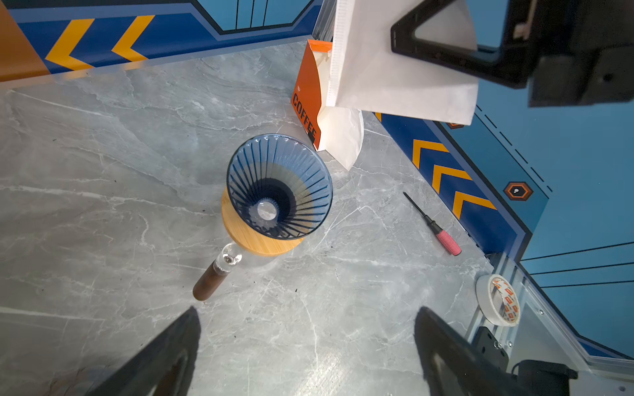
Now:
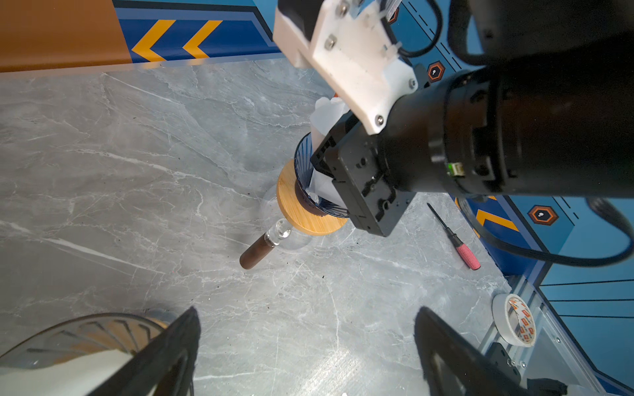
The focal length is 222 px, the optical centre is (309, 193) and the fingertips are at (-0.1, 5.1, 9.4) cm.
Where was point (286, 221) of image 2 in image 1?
[236, 245]
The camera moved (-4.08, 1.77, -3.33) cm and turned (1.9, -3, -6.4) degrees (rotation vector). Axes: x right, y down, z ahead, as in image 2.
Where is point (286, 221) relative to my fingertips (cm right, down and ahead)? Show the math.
In image 1: (236, 245)
Lens distortion: small
With the camera's turn undone = (236, 245) rotated by (-1.9, 3, 6.4) degrees = (242, 244)
Parallax in x = 242 - 286 = -44 px
Pixels from centre = 242 - 309 = -67 px
Depth = (focal length * move right - pixels from centre * move ahead) / parallax = (222 * (-4.08) - (-67) * (-3.33)) / (-44) = (-905.76 - 223.11) / (-44) = -1128.87 / (-44) = 25.7 cm
Right of the camera = (x - centre x) * depth / focal length = (286 - 309) * 25.7 / 222 = -2.7 cm
Down from the camera = (y - centre y) * depth / focal length = (221 - 193) * 25.7 / 222 = 3.2 cm
From the fingertips = (right, down, depth) - fingertips = (-2.7, 3.2, 25.7) - (-0.1, 5.1, 9.4) = (-2.6, -1.9, 16.3) cm
Would closing now pinch that exact spot? no
